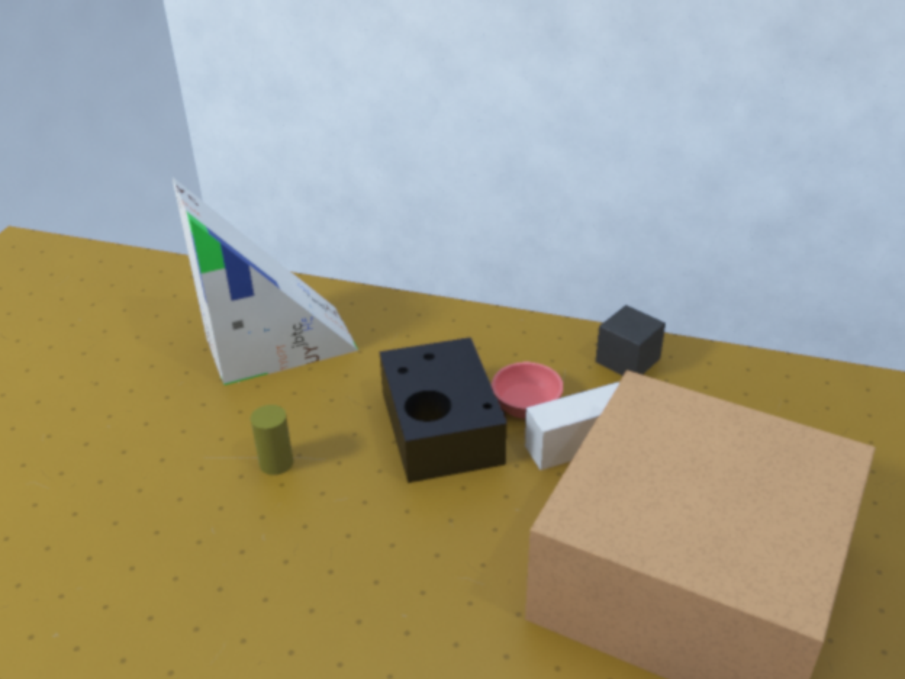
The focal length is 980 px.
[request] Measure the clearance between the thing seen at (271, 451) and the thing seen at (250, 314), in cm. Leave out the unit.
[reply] 9
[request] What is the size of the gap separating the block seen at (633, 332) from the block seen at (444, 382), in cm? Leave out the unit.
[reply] 10
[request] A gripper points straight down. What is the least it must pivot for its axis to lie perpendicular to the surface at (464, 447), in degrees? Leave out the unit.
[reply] 90
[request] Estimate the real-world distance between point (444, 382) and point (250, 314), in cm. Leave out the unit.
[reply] 16
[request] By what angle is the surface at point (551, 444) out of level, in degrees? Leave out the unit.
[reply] 90
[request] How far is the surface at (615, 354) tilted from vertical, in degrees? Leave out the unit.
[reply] 0
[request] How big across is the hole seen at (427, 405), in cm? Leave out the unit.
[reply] 3
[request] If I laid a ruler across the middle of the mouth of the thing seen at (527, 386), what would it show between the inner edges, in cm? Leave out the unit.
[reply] 5
